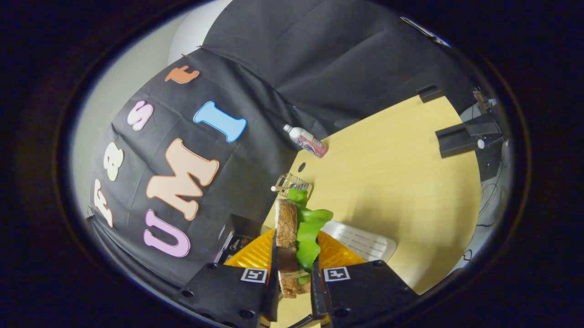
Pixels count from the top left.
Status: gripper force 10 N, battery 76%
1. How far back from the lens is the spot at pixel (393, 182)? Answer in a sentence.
Looking through the camera, the spot at pixel (393, 182) is about 26.2 centimeters away.
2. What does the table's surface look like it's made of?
It looks like it's made of light-coloured wood.
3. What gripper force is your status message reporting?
10 N
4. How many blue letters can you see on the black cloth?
Just one.
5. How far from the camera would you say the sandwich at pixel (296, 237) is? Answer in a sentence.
In this image, the depth of the sandwich at pixel (296, 237) is roughly 10.4 centimeters.
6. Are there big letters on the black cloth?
Yes, there are.
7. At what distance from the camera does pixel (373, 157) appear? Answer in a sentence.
The camera's distance to pixel (373, 157) comes out to 34.8 centimeters.
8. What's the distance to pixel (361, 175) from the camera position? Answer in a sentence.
Measured from the camera, pixel (361, 175) is 34.7 centimeters away.
